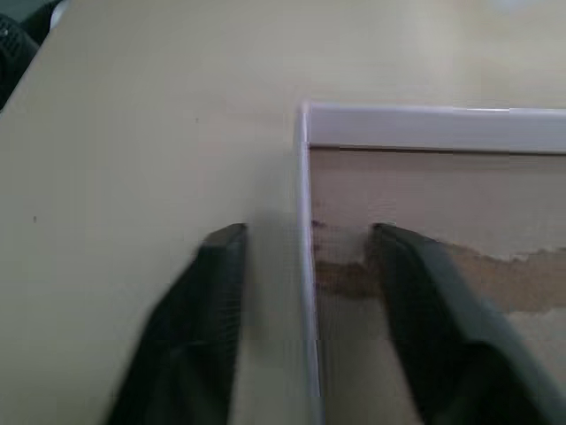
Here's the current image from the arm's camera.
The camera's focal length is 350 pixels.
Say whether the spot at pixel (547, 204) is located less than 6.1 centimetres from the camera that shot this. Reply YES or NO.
NO
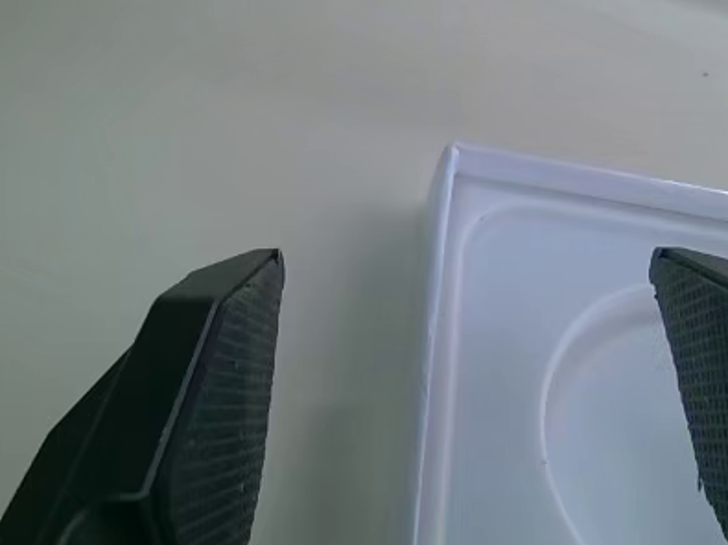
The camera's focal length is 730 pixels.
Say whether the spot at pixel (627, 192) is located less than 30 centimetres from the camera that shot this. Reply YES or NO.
YES
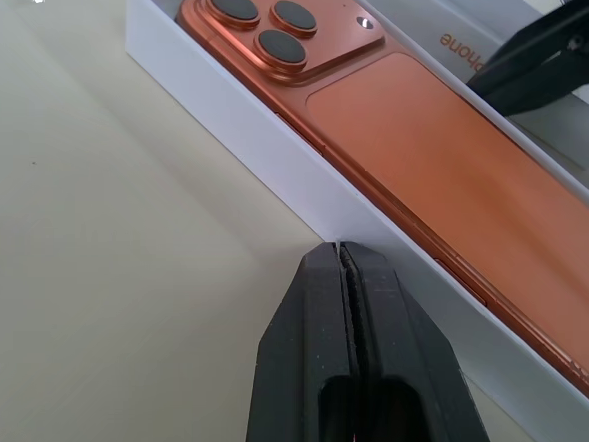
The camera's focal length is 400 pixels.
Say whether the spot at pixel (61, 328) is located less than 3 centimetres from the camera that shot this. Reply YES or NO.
NO
